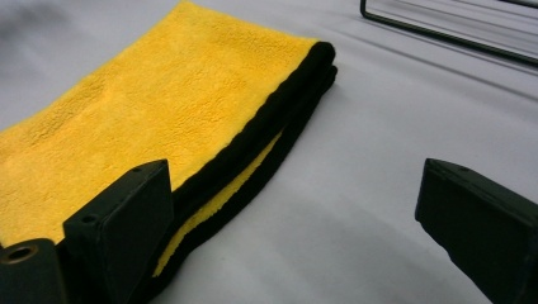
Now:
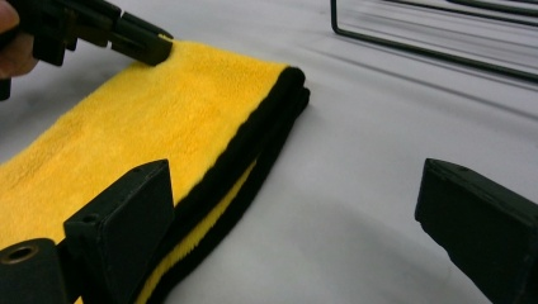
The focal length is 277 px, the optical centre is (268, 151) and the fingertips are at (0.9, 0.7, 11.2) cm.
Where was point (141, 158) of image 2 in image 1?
[165, 124]
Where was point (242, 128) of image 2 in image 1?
[272, 98]
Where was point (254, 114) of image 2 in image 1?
[284, 85]
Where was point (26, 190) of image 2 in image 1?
[46, 147]
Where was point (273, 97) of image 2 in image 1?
[303, 71]
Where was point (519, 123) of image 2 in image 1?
out of view
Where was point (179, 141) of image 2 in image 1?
[204, 108]
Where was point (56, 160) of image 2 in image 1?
[77, 120]
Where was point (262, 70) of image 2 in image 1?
[291, 44]
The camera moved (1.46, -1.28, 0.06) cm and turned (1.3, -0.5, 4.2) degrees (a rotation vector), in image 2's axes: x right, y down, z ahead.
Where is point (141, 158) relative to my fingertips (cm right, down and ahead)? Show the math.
Match in image 1: (165, 124)
Lens distortion: small
With the camera's turn undone = (165, 124) rotated by (-1.3, 0.5, -4.2) degrees = (166, 138)
Shift in x = 166 − 141 = 25 px
Pixels from centre = 166 − 268 = -102 px
Depth = (focal length × move right − pixels from centre × move ahead) ÷ shift = (277 × 1.46 − (-102) × 0.06) ÷ 25 = (404.42 − (-6.12)) ÷ 25 = 410.54 ÷ 25 = 16.4 cm
Right of the camera = (x − centre x) × depth ÷ focal length = (141 − 268) × 16.4 ÷ 277 = -7.5 cm
Down from the camera = (y − centre y) × depth ÷ focal length = (158 − 151) × 16.4 ÷ 277 = 0.4 cm
Offset = (right, down, depth) − fingertips = (-7.5, 0.4, 16.4) − (0.9, 0.7, 11.2) = (-8.4, -0.3, 5.2) cm
Between the fingers? no
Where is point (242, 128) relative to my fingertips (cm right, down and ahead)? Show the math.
Match in image 1: (272, 98)
Lens distortion: small
With the camera's turn undone = (272, 98) rotated by (-1.3, 0.5, -4.2) degrees = (271, 104)
Shift in x = 271 − 242 = 29 px
Pixels from centre = 271 − 268 = 3 px
Depth = (focal length × move right − pixels from centre × move ahead) ÷ shift = (277 × 1.46 − 3 × 0.06) ÷ 29 = (404.42 − 0.18) ÷ 29 = 404.24 ÷ 29 = 13.9 cm
Right of the camera = (x − centre x) × depth ÷ focal length = (242 − 268) × 13.9 ÷ 277 = -1.3 cm
Down from the camera = (y − centre y) × depth ÷ focal length = (128 − 151) × 13.9 ÷ 277 = -1.2 cm
Offset = (right, down, depth) − fingertips = (-1.3, -1.2, 13.9) − (0.9, 0.7, 11.2) = (-2.2, -1.9, 2.7) cm
Between the fingers? no
